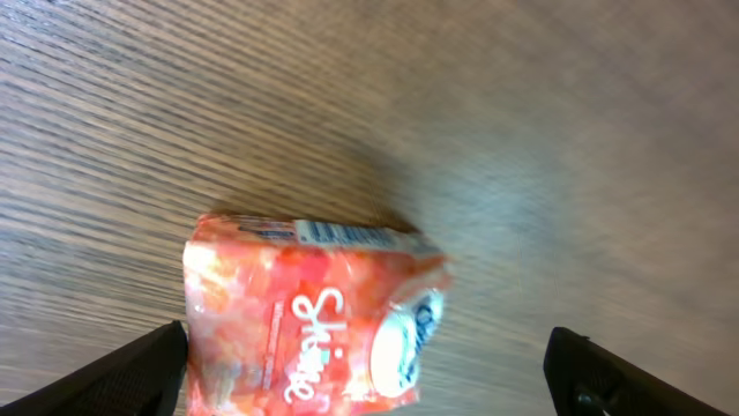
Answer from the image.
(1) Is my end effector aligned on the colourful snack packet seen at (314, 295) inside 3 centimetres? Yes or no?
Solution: yes
